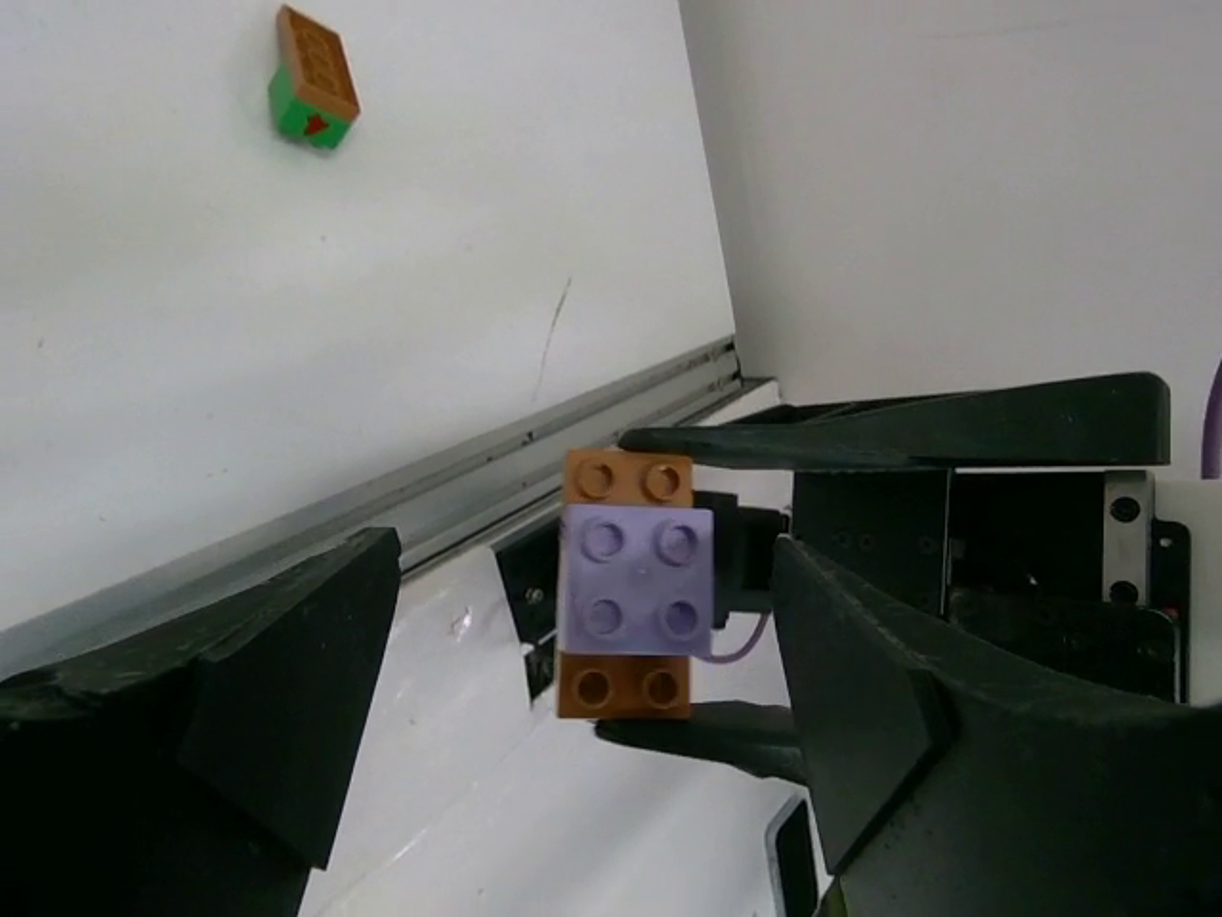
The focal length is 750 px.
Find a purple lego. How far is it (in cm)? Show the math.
Position in the image: (634, 562)
Edges: (560, 579), (713, 579)
Apparent size = 713 - 560 = 153 px
Actual size ≈ 3.4 cm
Distance from the camera = focal length × actual size / apparent size = 750 × 3.4 / 153 = 16.7 cm
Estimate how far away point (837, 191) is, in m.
0.660
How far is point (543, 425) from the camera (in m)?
0.546
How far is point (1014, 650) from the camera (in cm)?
18.6
